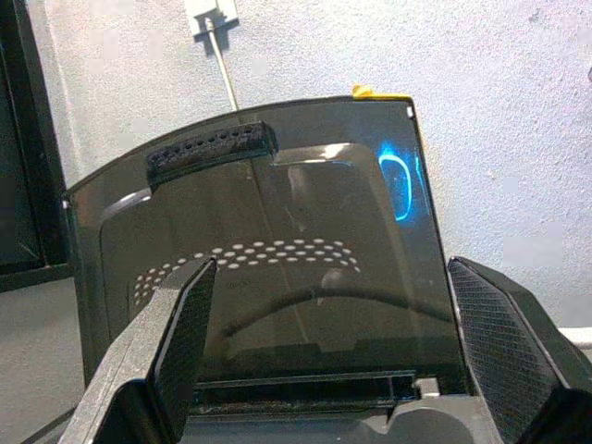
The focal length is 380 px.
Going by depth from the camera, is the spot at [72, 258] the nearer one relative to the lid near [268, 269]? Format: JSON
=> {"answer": false}
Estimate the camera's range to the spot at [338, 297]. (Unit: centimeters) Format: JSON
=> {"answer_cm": 36.6}
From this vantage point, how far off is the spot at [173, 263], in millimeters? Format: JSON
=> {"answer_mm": 417}
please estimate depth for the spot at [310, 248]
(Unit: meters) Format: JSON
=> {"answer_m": 0.371}
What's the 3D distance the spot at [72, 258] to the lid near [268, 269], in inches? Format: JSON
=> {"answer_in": 10.1}
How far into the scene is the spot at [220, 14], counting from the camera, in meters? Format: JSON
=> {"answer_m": 0.571}
